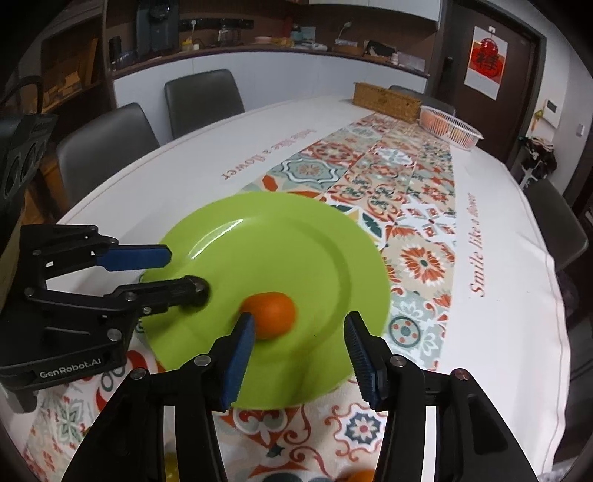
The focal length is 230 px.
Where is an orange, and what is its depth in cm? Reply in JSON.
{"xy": [272, 310], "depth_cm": 15.1}
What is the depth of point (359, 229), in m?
0.23
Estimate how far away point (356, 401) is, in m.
0.14
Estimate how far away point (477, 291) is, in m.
0.21
